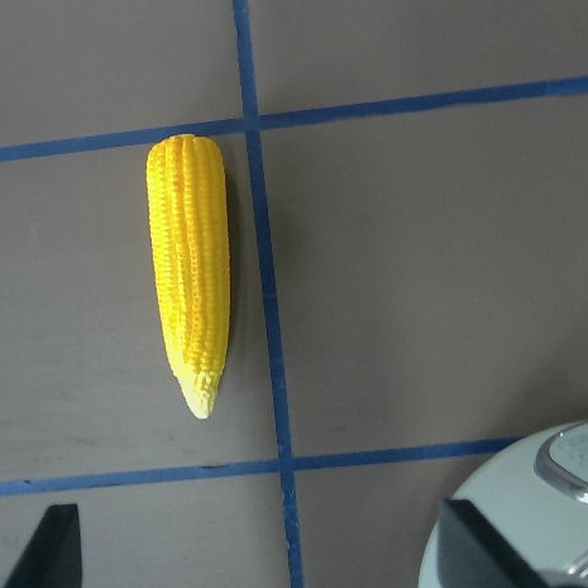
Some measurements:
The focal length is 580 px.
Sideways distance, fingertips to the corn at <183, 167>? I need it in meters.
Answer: 0.027 left
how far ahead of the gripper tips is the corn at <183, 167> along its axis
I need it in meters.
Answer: 0.214
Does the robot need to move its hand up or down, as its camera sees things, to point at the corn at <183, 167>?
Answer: up
